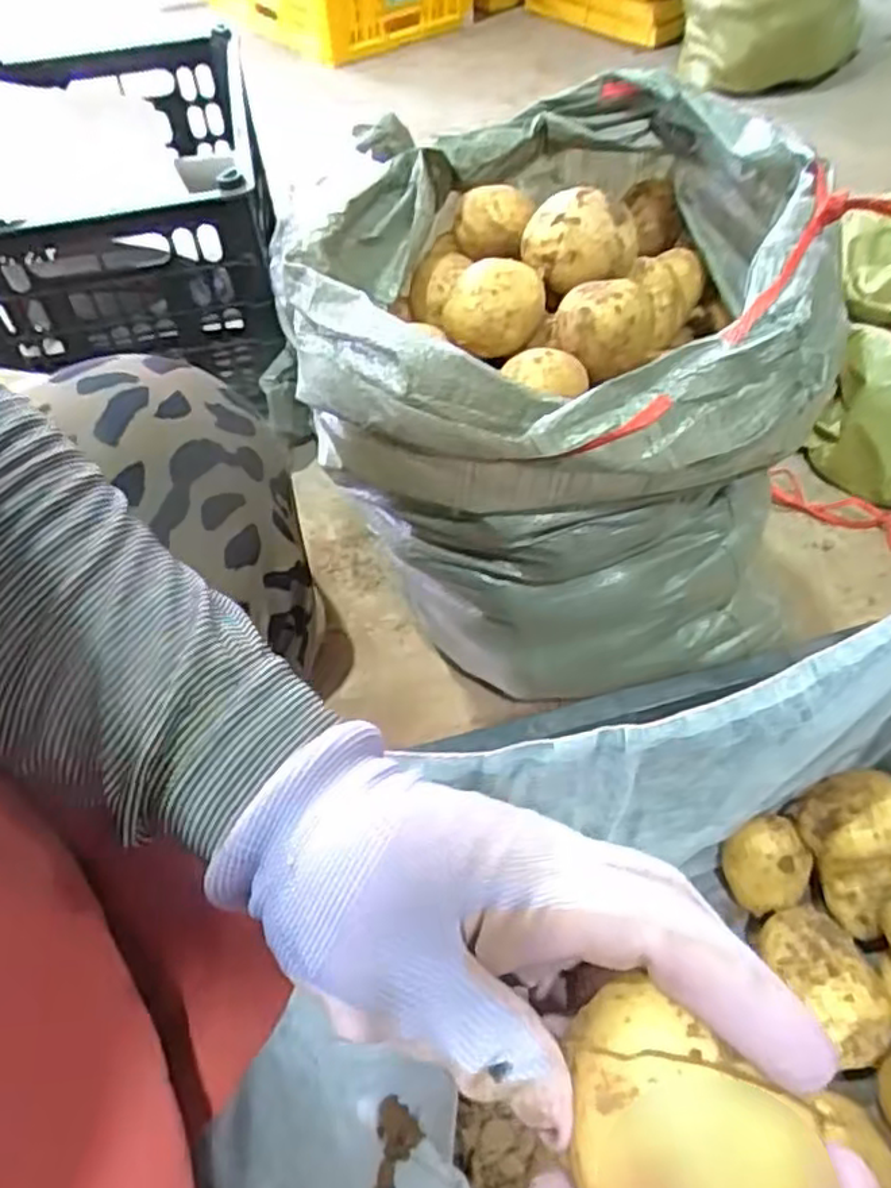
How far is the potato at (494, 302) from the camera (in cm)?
49.0
